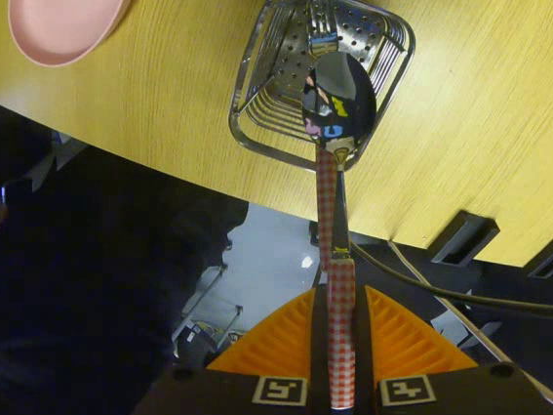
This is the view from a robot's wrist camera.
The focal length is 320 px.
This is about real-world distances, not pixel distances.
Question: Determine the distance from the spot at pixel (223,178) to the spot at pixel (464,97).
Answer: Around 24.6 cm, point to point.

Question: Depth of the spot at pixel (464,97) from the viewer?
Answer: It's roughly 21.1 cm from the lens.

Question: When you look at this photo, can you tell me which of the two, the spot at pixel (458,80) or the spot at pixel (297,349), is positioned farther away from the camera that took it?
Answer: The spot at pixel (458,80) is deeper.

Question: Guess how far the spot at pixel (537,144) is from the lens.
Answer: 21.9 cm or so.

Question: How much is the distance from the spot at pixel (438,181) to the spot at pixel (458,80)?
Answer: ~11.4 cm

Question: Looking at this photo, what's the depth of the spot at pixel (223,178)?
Answer: Around 32.8 cm.

Question: The spot at pixel (543,190) — depth?
Answer: 25.3 cm.

Question: From this vantage point, how far off is the spot at pixel (438,181)?
Answer: The depth is 27.5 cm.

